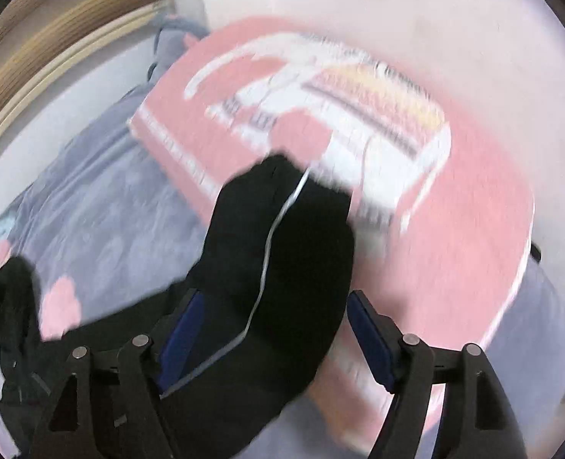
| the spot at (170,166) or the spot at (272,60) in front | The spot at (272,60) |
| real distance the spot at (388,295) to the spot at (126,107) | 0.72 m |
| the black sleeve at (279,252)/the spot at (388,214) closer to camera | The spot at (388,214) |
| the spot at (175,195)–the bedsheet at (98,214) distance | 0.20 m |
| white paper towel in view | No |
